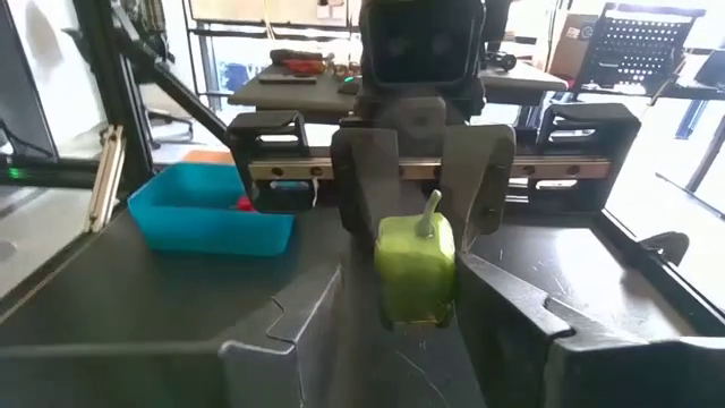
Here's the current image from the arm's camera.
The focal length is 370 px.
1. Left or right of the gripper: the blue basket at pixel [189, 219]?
left
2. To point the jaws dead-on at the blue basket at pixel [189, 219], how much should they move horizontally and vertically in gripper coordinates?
left by 21.5 centimetres; down by 10.5 centimetres
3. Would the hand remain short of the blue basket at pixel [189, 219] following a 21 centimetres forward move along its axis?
yes
